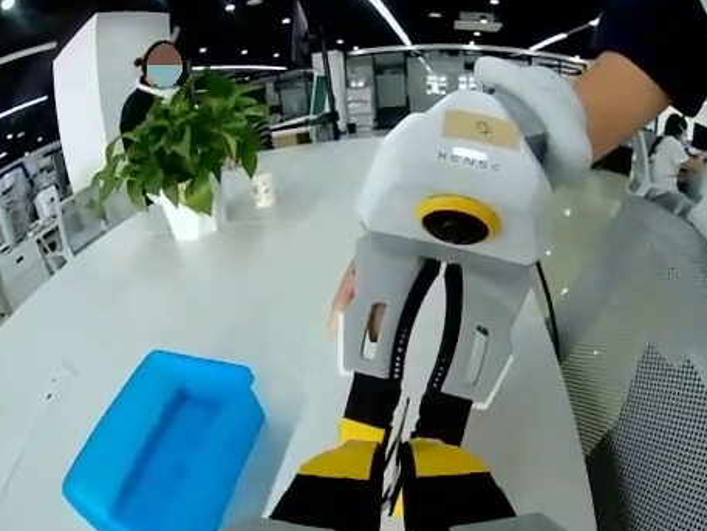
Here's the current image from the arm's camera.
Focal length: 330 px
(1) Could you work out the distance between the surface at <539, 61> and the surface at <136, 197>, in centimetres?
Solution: Around 647.5 centimetres
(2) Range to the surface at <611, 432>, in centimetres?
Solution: Around 17.3 centimetres
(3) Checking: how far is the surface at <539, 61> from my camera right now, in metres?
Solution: Around 4.398 metres
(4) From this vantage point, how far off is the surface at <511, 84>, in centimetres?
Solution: Around 9.5 centimetres
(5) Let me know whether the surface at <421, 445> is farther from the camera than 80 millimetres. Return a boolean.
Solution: True
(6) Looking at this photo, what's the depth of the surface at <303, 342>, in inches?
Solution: Around 12.8 inches
